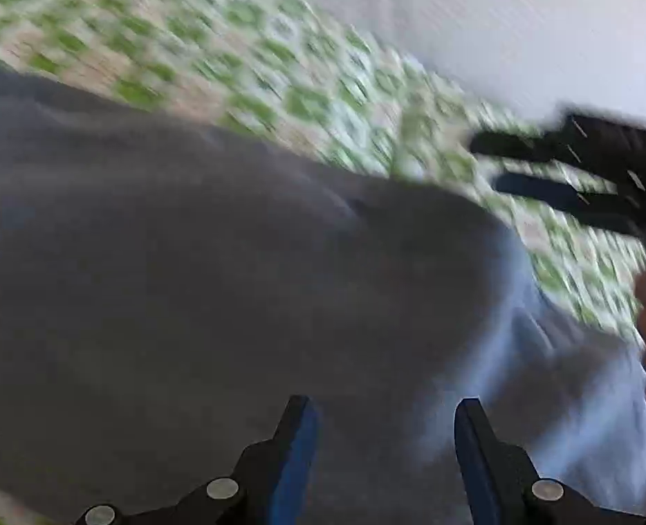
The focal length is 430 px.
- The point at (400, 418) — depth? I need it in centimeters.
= 17.7
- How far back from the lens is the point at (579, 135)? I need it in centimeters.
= 17.0
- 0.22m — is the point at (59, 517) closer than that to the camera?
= Yes
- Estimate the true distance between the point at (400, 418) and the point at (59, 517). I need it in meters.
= 0.149
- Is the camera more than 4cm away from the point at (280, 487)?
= Yes
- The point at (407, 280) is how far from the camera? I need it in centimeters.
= 21.9
